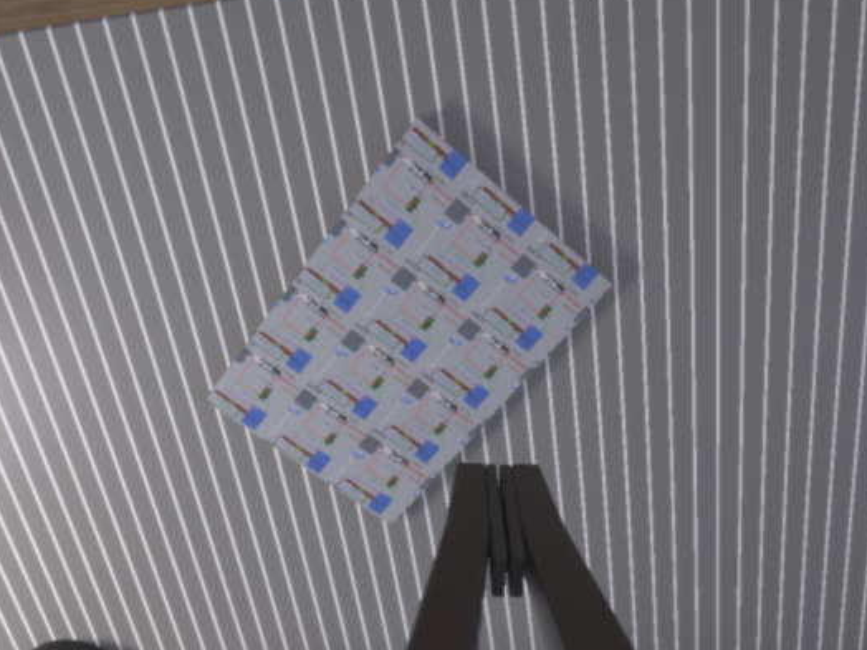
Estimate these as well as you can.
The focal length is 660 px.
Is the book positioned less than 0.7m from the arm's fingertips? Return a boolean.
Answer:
true
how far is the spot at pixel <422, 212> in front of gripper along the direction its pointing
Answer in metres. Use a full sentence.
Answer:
The fingertips would come level with the spot at pixel <422, 212> after a forward move of 0.273m.
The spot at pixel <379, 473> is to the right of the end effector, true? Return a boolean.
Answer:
false
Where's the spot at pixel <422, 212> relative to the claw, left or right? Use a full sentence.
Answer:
To reach the spot at pixel <422, 212>, the hand has to go left.
